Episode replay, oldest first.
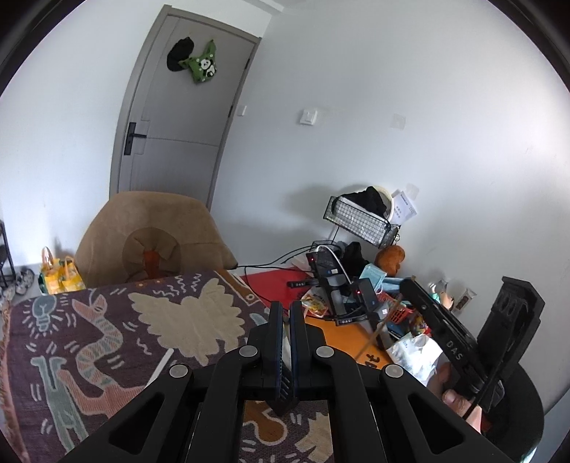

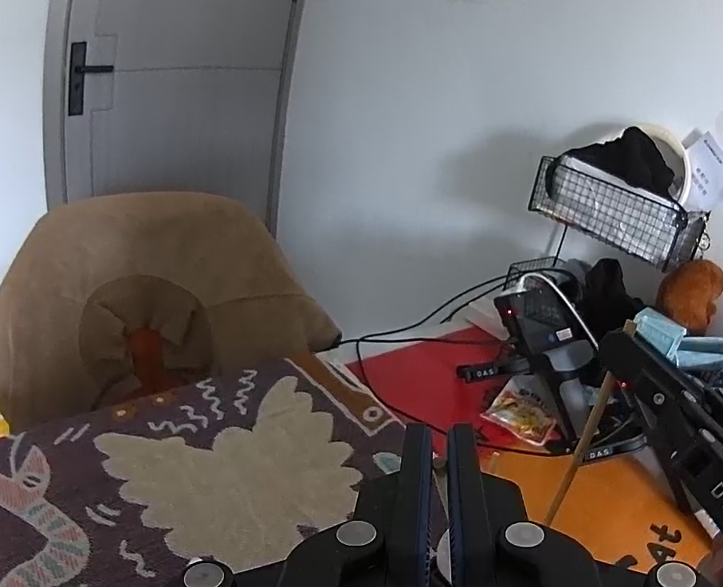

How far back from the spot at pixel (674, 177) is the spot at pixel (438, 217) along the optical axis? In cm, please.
56.8cm.

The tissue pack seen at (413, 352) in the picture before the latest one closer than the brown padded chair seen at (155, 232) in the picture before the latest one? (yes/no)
Yes.

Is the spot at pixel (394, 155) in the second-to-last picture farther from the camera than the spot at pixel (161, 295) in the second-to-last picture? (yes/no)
Yes.

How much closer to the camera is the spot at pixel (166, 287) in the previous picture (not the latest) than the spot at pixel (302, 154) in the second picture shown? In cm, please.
115.1cm.

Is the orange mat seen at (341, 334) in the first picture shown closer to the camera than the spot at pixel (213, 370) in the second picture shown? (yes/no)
Yes.

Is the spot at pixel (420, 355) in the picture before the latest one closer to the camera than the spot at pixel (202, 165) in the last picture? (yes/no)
Yes.

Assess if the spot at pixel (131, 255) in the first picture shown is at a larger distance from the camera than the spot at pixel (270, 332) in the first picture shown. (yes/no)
Yes.

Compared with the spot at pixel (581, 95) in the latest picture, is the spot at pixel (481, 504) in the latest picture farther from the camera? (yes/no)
No.

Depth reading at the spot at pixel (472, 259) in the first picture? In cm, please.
55.9cm.

